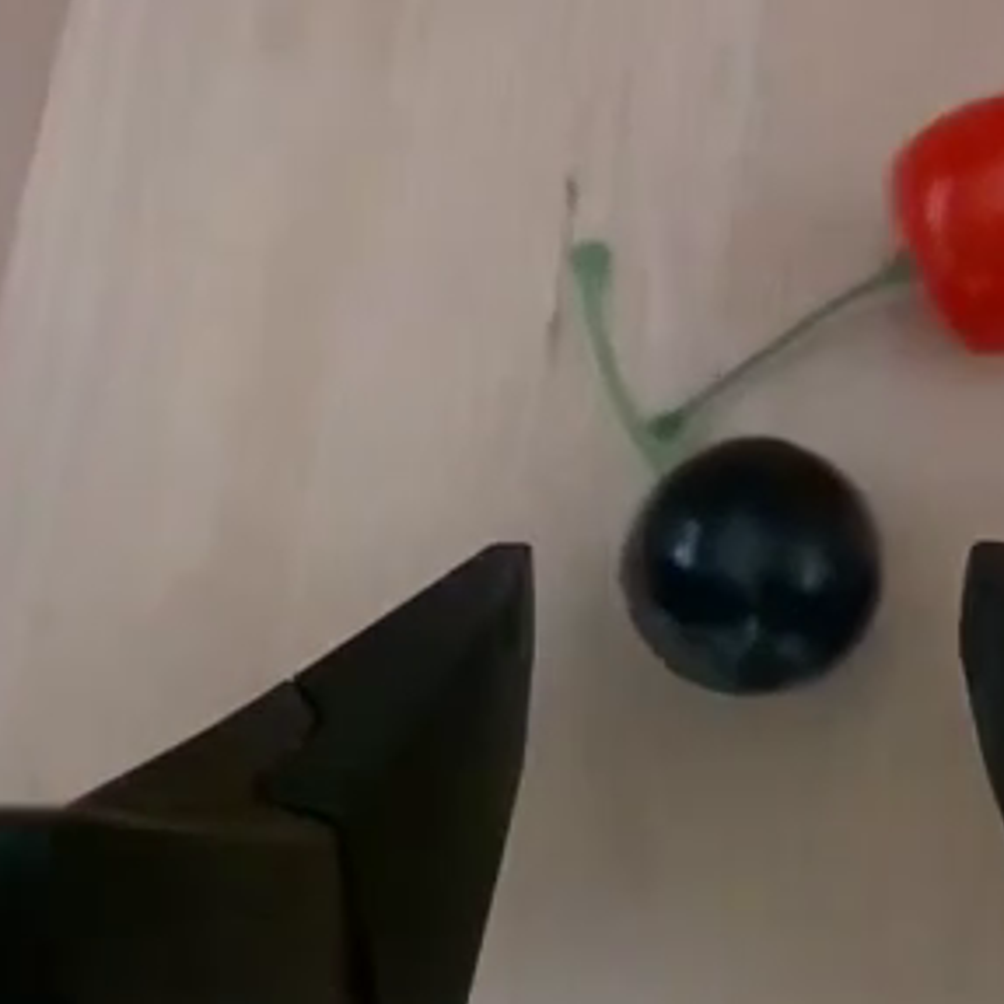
Q1. open gripper how much for the dark cherry?
(1) 0.8cm
(2) 2.4cm
(3) 1.4cm
(4) 0.5cm
A1. 2

Q2. What's the depth of the dark cherry in this frame?
(1) 3.5cm
(2) 10.6cm
(3) 6.1cm
(4) 18.4cm
A2. 2

